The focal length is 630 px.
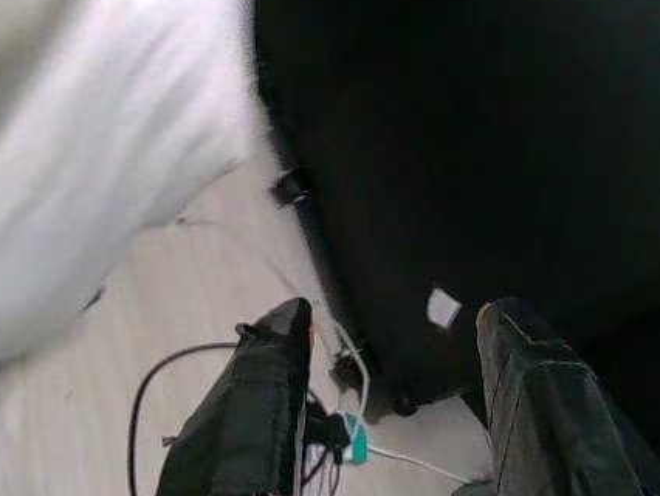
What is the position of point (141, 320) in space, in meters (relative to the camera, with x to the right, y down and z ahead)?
(-0.217, 0.082, 0.719)

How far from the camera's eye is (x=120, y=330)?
2.265 ft

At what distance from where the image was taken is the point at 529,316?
0.318ft

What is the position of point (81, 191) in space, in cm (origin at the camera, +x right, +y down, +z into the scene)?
(-9.1, -2.1, 22.7)

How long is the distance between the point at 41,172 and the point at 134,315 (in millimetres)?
541

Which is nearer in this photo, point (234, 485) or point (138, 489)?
point (234, 485)

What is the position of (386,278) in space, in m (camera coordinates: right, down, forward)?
(0.078, 0.041, 0.874)

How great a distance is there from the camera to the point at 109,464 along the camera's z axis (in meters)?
0.60

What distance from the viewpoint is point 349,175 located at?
0.91 m

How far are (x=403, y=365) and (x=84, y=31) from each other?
0.74 metres

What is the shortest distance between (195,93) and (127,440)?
0.48 metres

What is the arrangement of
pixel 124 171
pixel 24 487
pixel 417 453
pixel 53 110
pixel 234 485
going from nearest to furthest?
pixel 234 485 < pixel 53 110 < pixel 124 171 < pixel 24 487 < pixel 417 453

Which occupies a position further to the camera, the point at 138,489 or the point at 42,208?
the point at 138,489

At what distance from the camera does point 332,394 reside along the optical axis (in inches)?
34.91

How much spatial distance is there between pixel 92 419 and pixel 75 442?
0.097ft

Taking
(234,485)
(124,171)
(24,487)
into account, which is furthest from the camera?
(24,487)

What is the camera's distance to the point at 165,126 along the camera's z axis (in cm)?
24.6

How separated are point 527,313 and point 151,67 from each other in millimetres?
169

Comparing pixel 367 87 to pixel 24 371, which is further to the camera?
pixel 367 87

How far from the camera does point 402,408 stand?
89.0cm

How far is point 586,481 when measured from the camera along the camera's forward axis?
66mm

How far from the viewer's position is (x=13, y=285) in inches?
9.09

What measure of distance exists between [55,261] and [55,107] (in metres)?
0.08
